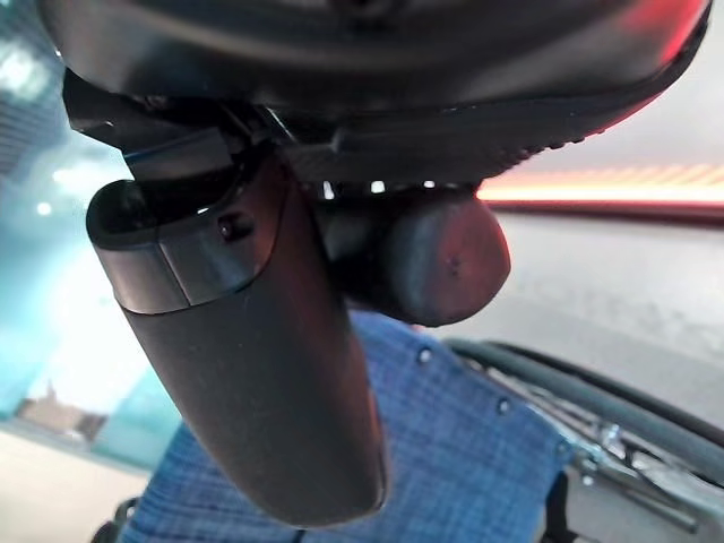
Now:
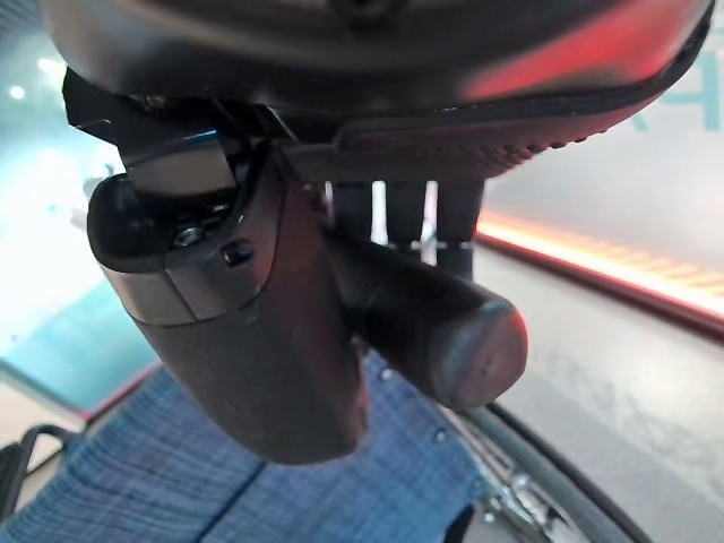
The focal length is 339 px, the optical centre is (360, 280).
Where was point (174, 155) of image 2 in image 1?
on the gripper
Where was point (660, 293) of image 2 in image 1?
[676, 199]
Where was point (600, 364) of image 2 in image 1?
[637, 288]
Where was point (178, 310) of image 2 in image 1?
on the gripper
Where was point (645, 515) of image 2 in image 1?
[721, 422]
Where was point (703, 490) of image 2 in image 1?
out of view
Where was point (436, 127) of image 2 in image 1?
on the gripper
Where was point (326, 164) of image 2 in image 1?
on the gripper
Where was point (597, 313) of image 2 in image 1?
[621, 239]
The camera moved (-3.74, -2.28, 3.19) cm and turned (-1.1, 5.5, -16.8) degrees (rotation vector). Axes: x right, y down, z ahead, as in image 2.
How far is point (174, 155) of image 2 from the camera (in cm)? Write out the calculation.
Same point in image 1: it moves with the camera, so can't triangulate
Estimated depth ≈ 5.9 cm
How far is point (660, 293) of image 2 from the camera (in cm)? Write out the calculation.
Same point in image 1: (676, 199)
Lens distortion: small
With the camera's turn undone = (676, 199) rotated by (1.1, -5.5, 16.8) degrees = (631, 282)
Disparity in x = 631 - 660 = -29 px
Pixels from centre = 631 - 360 = 271 px
Depth = (focal length · move right - pixels from centre · move ahead) / disparity = (339 · (-3.74) - 271 · 3.19) / (-29) = (-1267.86 - 864.49) / (-29) = -2132.35 / (-29) = 73.5 cm
